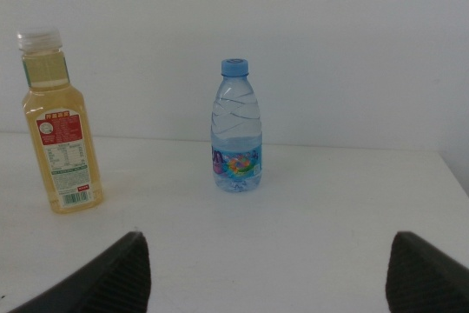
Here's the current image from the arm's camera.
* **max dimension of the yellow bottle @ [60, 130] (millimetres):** 201
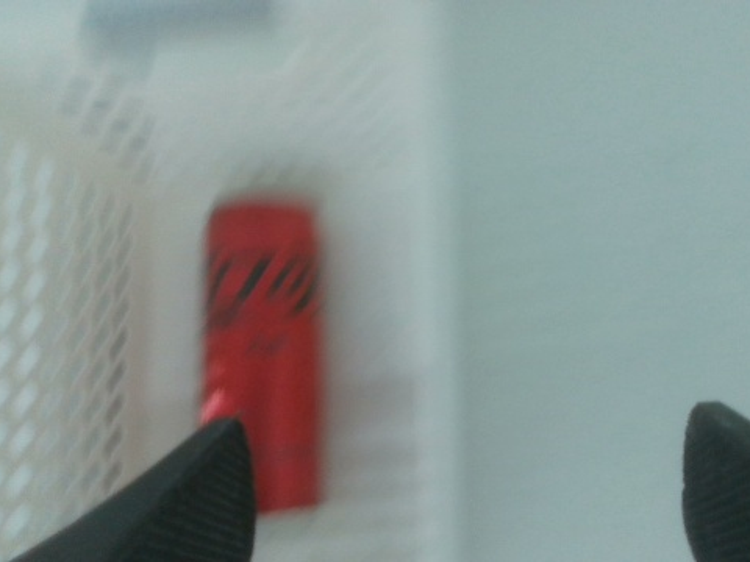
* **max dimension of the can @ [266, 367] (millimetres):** 127
